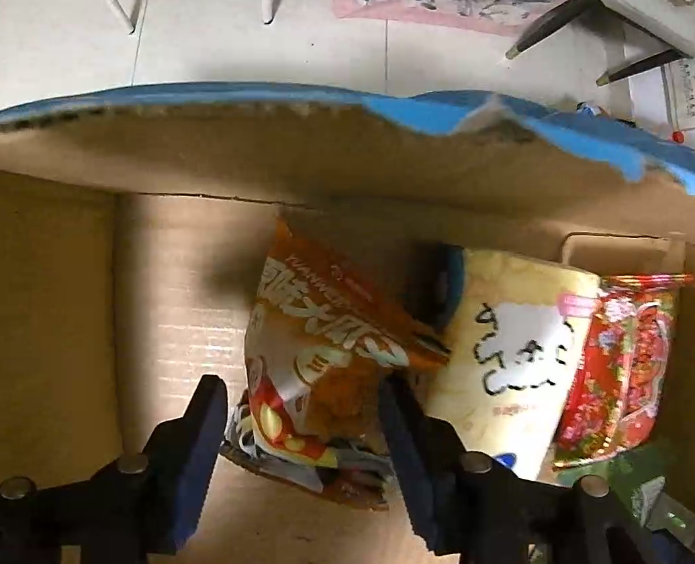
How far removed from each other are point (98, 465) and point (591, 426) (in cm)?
22.4

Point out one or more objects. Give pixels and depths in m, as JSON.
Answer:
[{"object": "orange snack bag", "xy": [323, 349], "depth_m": 0.113}, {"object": "cream tissue pack", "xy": [506, 358], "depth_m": 0.135}, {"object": "red floral pack", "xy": [621, 364], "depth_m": 0.160}, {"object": "open cardboard box", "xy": [8, 329], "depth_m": 0.081}]

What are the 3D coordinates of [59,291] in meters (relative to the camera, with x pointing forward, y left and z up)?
(0.107, 0.090, -0.003)

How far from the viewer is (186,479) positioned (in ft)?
0.235

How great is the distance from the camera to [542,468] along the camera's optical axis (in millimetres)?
198

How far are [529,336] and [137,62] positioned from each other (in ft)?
3.256

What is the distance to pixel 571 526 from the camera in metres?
0.061

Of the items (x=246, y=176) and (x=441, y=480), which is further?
(x=246, y=176)

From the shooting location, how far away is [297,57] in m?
0.835

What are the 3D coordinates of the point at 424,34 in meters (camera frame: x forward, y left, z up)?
(0.874, -0.204, 0.604)

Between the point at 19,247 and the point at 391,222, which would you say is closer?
the point at 19,247

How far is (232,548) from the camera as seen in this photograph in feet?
0.577

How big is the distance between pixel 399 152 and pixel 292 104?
0.079ft

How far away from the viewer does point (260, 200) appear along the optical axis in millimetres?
155

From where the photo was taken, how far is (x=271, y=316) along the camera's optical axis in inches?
4.87

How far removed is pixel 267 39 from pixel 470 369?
92.5 cm

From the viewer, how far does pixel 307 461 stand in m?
0.116

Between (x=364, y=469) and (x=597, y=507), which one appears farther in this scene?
(x=364, y=469)
